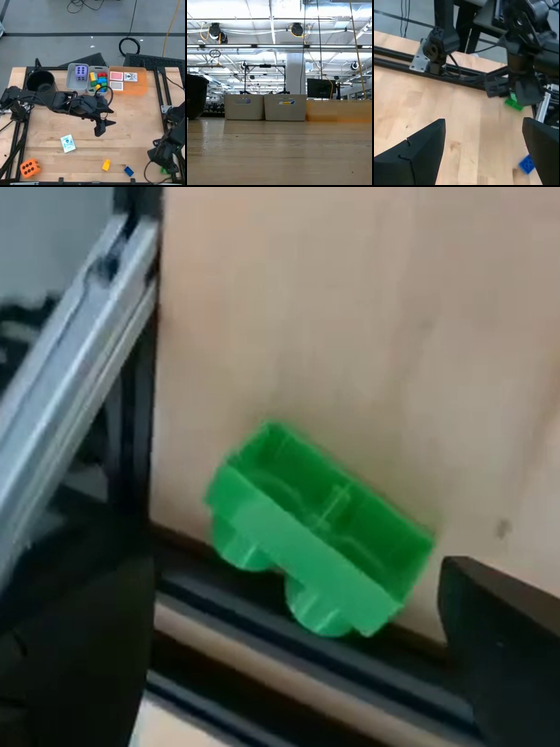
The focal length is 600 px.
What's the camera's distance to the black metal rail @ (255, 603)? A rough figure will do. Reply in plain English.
The depth is 0.20 m.
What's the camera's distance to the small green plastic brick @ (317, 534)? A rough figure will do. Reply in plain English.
The depth is 0.17 m.
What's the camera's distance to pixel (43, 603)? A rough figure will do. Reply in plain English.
The depth is 0.18 m.
